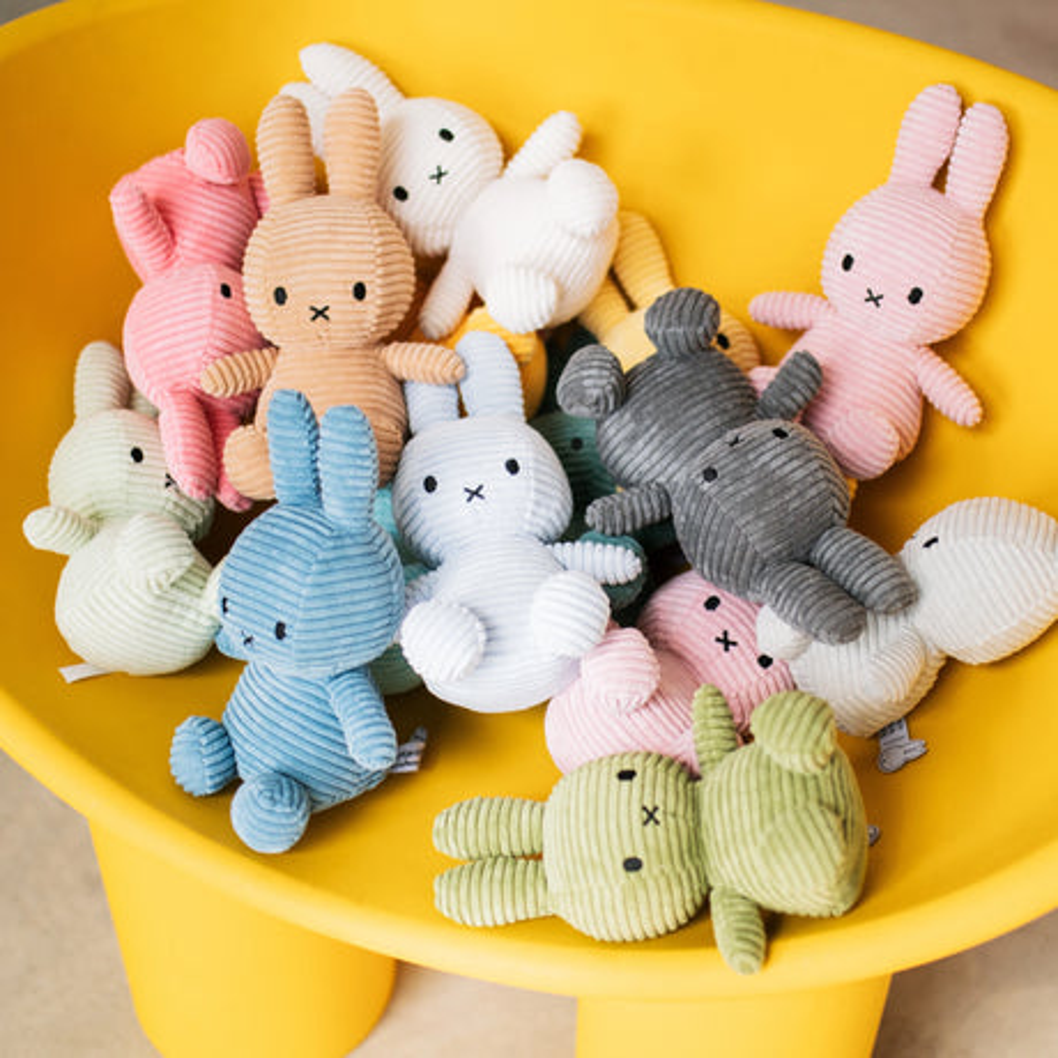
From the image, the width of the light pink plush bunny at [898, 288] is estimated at 5 in.
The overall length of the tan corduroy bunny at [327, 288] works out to 9 in.
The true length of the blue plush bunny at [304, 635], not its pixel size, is 9 in.
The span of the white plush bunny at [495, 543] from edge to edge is 5 in.
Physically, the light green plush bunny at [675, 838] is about 8 in in length.
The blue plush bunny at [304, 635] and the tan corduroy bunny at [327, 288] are 9 in apart.
